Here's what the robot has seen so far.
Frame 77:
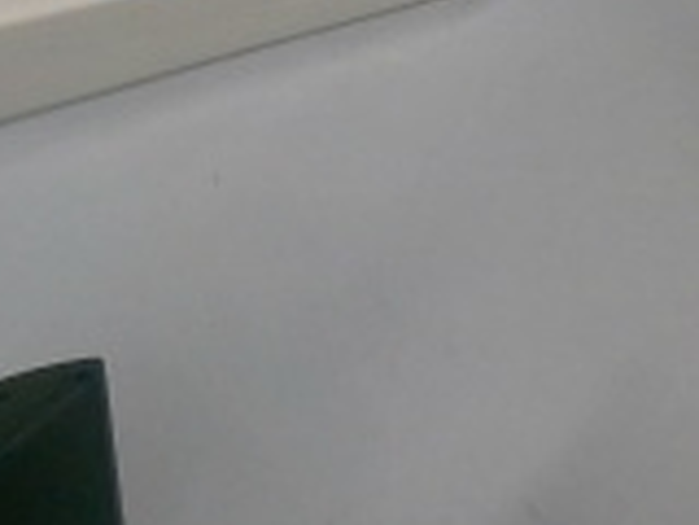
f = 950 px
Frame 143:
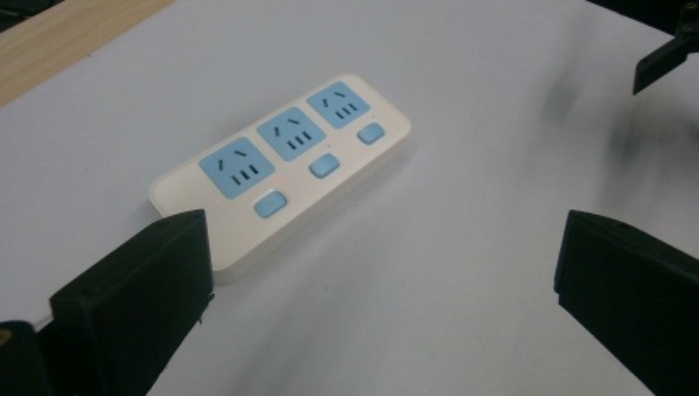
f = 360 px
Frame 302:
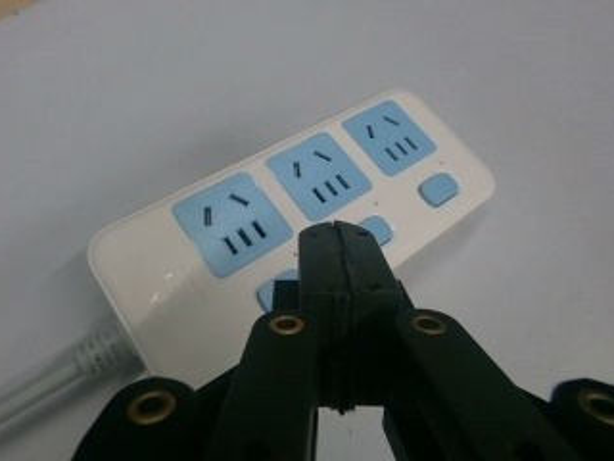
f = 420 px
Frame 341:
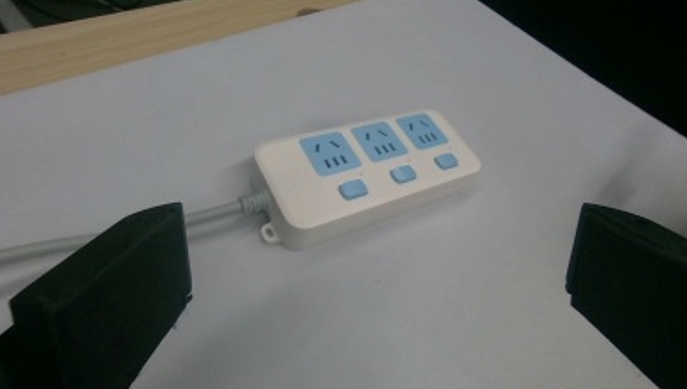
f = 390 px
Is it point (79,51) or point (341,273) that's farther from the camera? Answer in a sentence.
Point (79,51) is the more distant one.
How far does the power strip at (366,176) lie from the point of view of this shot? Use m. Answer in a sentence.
It's roughly 0.264 m from the lens.
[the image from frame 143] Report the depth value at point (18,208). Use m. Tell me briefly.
0.216 m, roughly.
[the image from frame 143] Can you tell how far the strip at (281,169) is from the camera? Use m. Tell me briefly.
Looks like 0.220 m.
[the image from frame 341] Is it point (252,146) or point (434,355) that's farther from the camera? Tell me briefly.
Point (252,146), I'd say.
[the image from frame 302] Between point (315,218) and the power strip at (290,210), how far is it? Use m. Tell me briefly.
Somewhere around 0.010 m.
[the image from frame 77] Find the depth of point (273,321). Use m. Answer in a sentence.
That's 0.220 m.
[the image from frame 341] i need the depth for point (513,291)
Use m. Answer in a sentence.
It's 0.276 m away.
